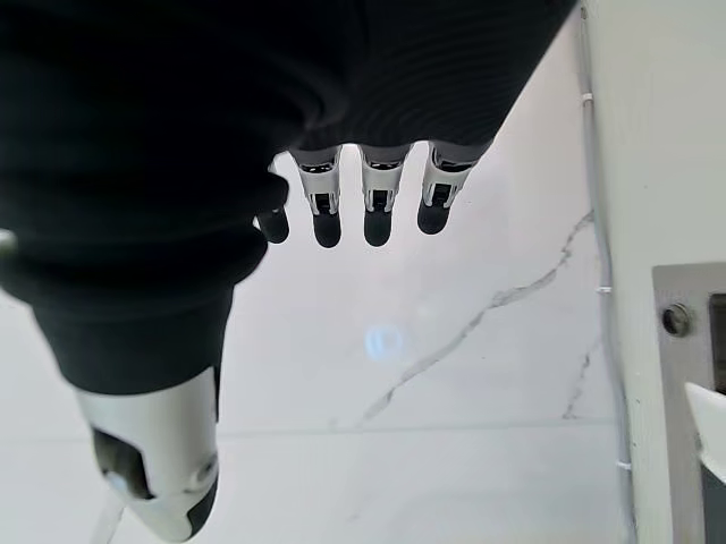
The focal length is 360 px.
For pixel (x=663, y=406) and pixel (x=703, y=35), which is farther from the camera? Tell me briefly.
It's pixel (x=663, y=406).
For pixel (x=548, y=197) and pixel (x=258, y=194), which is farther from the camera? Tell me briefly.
It's pixel (x=548, y=197).
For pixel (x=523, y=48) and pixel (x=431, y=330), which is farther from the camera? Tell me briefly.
It's pixel (x=431, y=330).
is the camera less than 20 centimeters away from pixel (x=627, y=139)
No
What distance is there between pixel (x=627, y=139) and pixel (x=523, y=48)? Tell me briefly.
That's roughly 36.2 centimeters.
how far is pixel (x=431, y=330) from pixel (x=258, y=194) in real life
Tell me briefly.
42.3 centimeters or so.
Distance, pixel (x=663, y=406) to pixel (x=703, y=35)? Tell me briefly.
They're about 29.3 centimeters apart.
